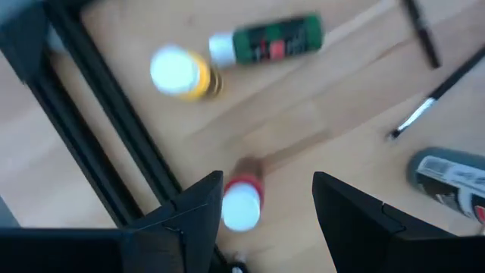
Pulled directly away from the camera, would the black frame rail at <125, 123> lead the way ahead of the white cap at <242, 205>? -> yes
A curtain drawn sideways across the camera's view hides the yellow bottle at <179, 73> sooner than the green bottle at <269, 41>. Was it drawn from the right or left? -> left
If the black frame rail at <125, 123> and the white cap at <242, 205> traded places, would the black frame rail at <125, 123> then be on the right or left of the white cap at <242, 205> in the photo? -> right
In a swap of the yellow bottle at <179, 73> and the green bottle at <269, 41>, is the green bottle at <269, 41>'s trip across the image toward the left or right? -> left
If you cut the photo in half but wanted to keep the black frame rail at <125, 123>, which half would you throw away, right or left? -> right
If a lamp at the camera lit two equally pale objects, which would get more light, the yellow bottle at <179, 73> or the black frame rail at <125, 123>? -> the yellow bottle
